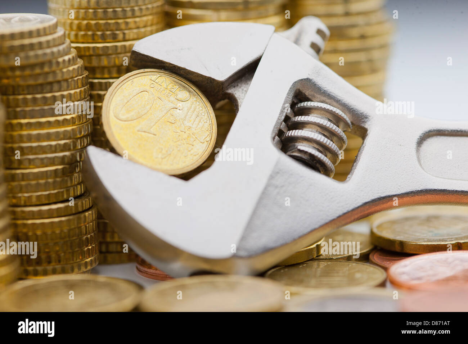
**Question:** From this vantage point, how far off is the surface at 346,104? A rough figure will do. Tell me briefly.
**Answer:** Depth: 18 cm.

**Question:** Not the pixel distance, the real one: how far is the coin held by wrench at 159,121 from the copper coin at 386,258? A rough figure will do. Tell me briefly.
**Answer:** Looks like 5 cm.

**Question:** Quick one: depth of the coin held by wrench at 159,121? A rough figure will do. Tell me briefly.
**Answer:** Approximately 17 cm.

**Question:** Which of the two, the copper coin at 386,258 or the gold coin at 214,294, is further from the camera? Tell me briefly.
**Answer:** The copper coin, by depth.

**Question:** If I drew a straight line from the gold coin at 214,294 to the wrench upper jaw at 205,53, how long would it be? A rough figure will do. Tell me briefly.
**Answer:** Looks like 5 cm.

